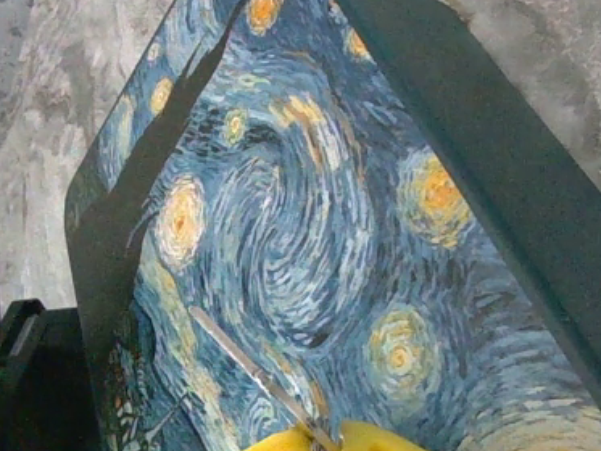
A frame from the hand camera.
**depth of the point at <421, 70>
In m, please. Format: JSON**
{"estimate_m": 0.117}

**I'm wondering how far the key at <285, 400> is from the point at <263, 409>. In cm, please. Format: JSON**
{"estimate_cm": 1.2}

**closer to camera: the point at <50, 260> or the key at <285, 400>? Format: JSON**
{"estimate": "key at <285, 400>"}

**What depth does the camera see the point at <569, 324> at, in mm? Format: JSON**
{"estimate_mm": 81}

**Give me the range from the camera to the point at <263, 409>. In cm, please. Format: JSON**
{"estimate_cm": 12.3}

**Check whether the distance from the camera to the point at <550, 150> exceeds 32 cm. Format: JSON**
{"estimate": false}

